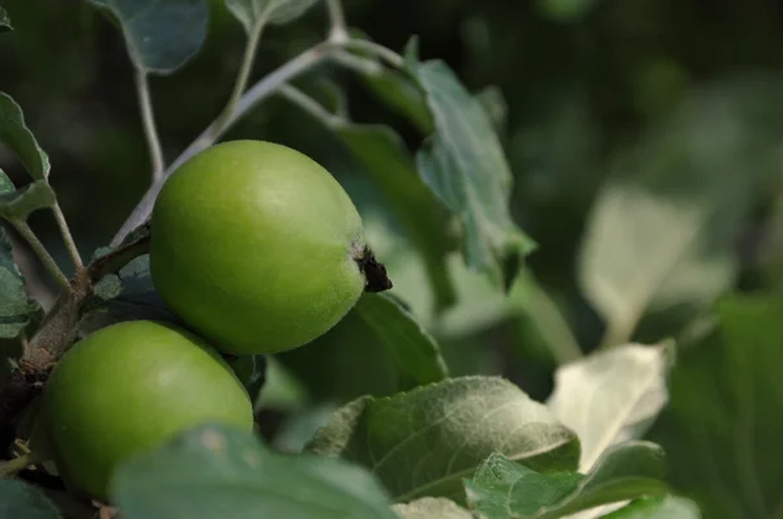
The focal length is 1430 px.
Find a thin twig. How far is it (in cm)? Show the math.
Pixel: (223, 125)
Edges: (111, 243), (328, 42)
Apparent size = √((328 - 111)² + (243 - 42)²) = 296 px
Physical size ≈ 6.7 cm
Distance from the camera = focal length × physical size / apparent size = 1430 × 6.7 / 296 = 32.4 cm
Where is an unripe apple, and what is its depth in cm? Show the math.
Pixel: (260, 248)
Edges: (158, 198), (388, 287)
Apparent size = √((388 - 158)² + (287 - 198)²) = 247 px
Physical size ≈ 4.1 cm
Distance from the camera = focal length × physical size / apparent size = 1430 × 4.1 / 247 = 23.7 cm
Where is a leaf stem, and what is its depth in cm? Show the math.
Pixel: (149, 123)
Edges: (138, 69), (159, 177)
Apparent size = √((159 - 138)² + (177 - 69)²) = 110 px
Physical size ≈ 2.3 cm
Distance from the camera = focal length × physical size / apparent size = 1430 × 2.3 / 110 = 29.9 cm
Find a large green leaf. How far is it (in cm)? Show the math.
Pixel: (446, 434)
Edges: (311, 442), (567, 429)
Apparent size = √((567 - 311)² + (442 - 429)²) = 256 px
Physical size ≈ 5.0 cm
Distance from the camera = focal length × physical size / apparent size = 1430 × 5.0 / 256 = 27.9 cm
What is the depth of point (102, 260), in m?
0.251
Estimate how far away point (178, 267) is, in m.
0.239
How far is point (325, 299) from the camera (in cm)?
24.4
